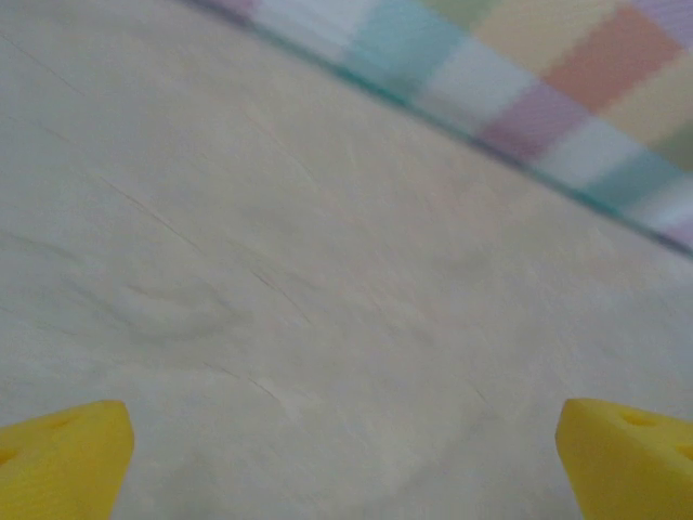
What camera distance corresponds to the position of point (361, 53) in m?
0.40

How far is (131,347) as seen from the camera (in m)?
0.22

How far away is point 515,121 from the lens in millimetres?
459

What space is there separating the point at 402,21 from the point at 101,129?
10.40 inches

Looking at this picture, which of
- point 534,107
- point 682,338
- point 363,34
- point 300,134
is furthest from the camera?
point 682,338

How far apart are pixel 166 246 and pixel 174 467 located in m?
0.12

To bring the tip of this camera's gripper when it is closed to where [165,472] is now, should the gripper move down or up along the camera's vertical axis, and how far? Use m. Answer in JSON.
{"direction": "down", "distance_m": 0.070}

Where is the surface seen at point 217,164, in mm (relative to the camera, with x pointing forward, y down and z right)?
(293, -67, -85)

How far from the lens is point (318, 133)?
351mm

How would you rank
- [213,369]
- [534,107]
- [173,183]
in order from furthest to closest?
[534,107], [173,183], [213,369]

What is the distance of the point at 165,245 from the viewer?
253 mm

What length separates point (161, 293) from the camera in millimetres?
242

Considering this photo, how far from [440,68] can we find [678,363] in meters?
0.42

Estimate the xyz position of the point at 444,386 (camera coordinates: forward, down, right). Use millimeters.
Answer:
(311, 92, 76)

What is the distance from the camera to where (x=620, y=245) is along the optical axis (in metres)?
0.52

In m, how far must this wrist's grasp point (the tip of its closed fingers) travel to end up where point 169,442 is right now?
0.16

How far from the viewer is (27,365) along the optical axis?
200 mm

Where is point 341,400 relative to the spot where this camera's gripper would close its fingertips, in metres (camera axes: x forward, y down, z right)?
(0.176, 0.053, 0.000)

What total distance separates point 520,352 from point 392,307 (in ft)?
0.43

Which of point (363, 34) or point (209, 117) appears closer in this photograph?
point (209, 117)

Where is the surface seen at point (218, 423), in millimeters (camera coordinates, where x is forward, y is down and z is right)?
(229, 88, -66)

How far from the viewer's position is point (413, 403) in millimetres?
293

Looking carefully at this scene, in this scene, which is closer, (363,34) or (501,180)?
(363,34)

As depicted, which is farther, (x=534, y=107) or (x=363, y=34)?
(x=534, y=107)

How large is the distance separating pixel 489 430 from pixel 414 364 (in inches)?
3.11

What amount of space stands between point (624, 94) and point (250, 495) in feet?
1.58

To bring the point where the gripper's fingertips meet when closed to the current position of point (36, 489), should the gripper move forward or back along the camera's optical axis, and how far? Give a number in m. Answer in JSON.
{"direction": "back", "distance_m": 0.027}
